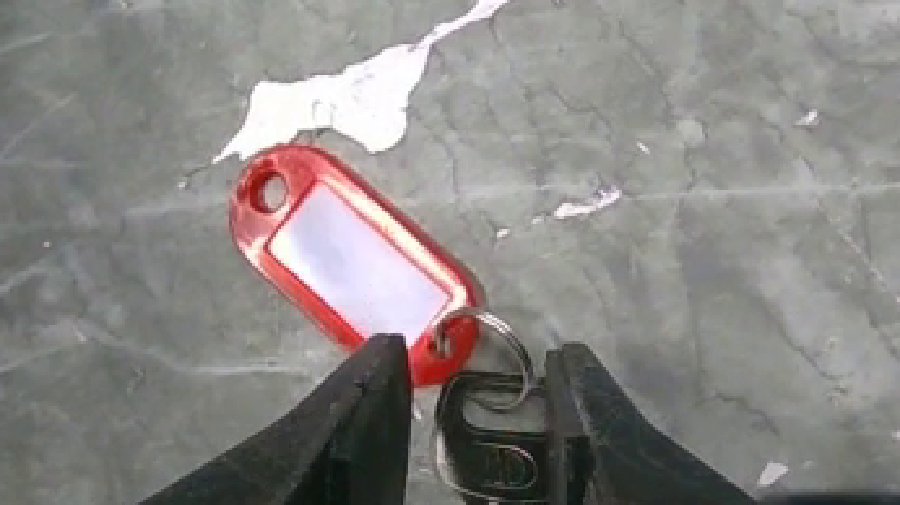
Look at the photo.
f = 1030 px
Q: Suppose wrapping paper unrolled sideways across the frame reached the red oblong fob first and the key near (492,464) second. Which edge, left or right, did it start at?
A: left
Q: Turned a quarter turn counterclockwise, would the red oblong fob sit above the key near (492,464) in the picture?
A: no
